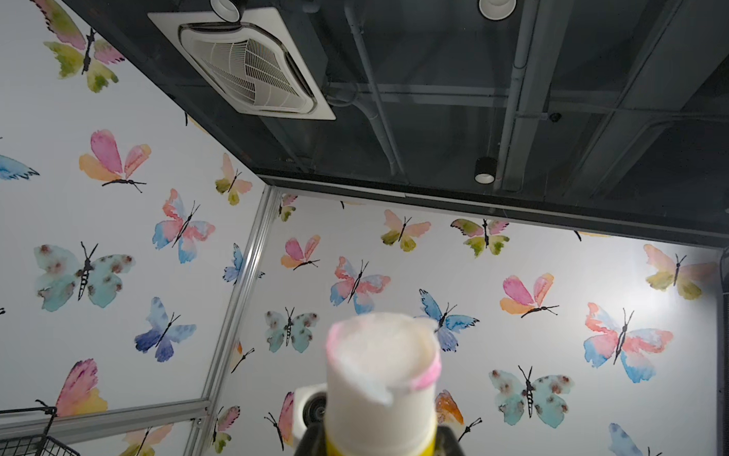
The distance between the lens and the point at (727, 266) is 636 millimeters.
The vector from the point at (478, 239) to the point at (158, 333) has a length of 725 millimeters.
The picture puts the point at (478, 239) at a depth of 800 millimeters.
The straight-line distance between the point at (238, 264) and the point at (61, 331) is 390 millimeters.
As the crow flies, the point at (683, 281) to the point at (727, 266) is 69 millimeters.
